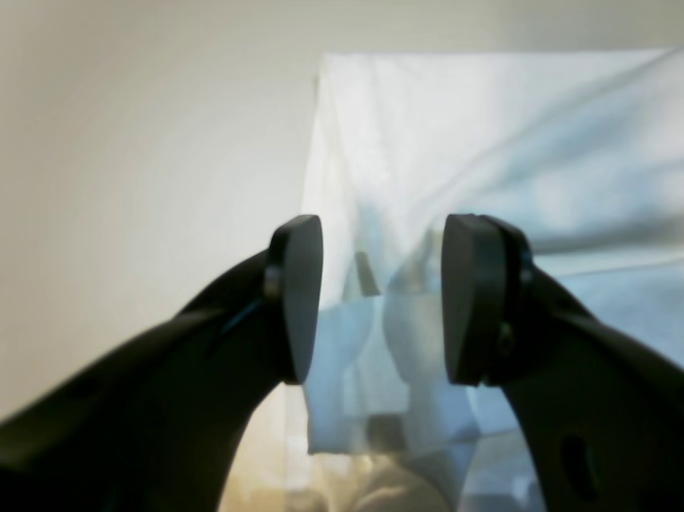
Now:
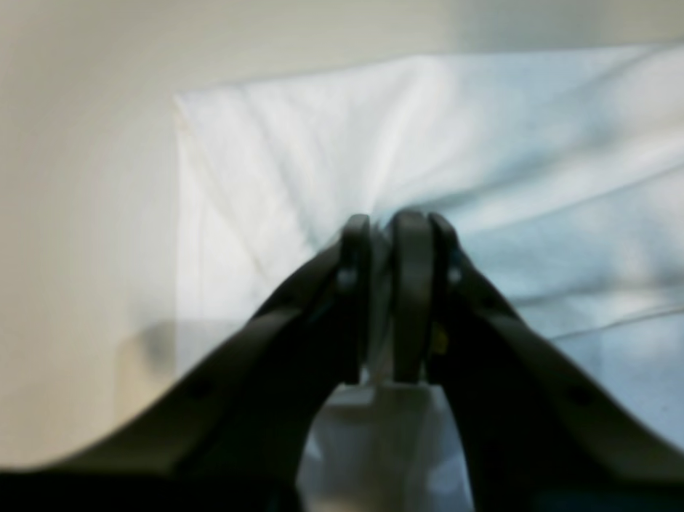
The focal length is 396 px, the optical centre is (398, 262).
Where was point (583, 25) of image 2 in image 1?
[637, 19]
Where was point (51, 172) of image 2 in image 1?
[209, 111]
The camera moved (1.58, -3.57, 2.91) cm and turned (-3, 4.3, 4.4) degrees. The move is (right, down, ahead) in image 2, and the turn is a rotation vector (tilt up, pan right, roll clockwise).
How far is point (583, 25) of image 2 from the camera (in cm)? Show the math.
Same point in image 1: (637, 19)
Lens distortion: small
Corrected for the turn = (637, 19) rotated by (3, -4.3, -4.4) degrees = (586, -17)
Parallax in y = -17 - 25 = -42 px
Pixels from centre = -17 - 262 = -279 px
Depth = (focal length * move down - pixels from centre * move ahead) / parallax = (396 * (-3.57) - (-279) * 2.91) / (-42) = (-1413.72 - (-811.89)) / (-42) = -601.83 / (-42) = 14.3 cm
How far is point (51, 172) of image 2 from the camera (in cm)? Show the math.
Same point in image 1: (209, 111)
Lens distortion: small
Corrected for the turn = (209, 111) rotated by (3, -4.3, -4.4) degrees = (154, 97)
Parallax in x = 154 - 51 = 103 px
Pixels from centre = 154 - 398 = -244 px
Depth = (focal length * move right - pixels from centre * move ahead) / parallax = (396 * 1.58 - (-244) * 2.91) / 103 = (625.68 - (-710.04)) / 103 = 1335.72 / 103 = 13.0 cm
